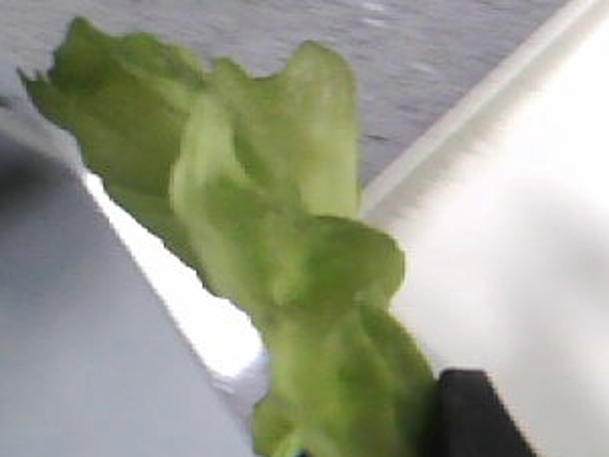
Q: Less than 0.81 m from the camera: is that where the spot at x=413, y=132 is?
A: yes
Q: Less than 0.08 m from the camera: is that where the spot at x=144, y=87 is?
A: no
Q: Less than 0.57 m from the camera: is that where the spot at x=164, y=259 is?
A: yes
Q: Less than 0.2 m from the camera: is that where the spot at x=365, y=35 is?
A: no
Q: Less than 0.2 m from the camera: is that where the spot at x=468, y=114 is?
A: no
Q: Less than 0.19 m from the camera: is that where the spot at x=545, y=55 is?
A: no
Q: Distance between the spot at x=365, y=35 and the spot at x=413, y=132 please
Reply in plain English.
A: Estimated: 0.063 m.
